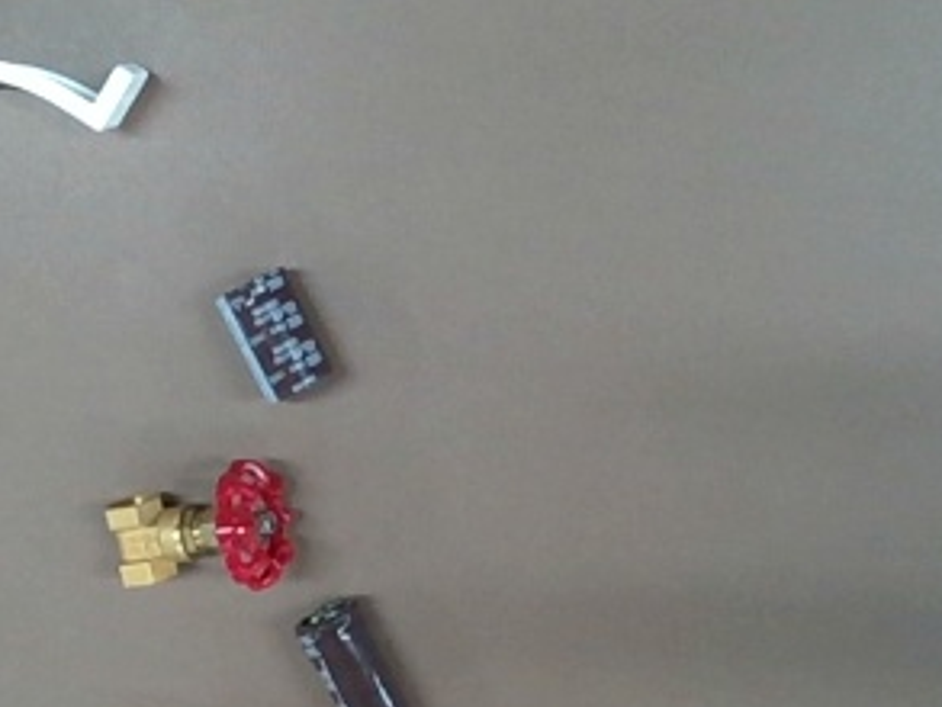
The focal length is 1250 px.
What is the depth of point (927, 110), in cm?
47.1
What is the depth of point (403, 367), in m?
0.51
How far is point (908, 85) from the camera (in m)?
0.47
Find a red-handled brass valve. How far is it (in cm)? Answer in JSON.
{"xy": [165, 535], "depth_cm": 50.3}
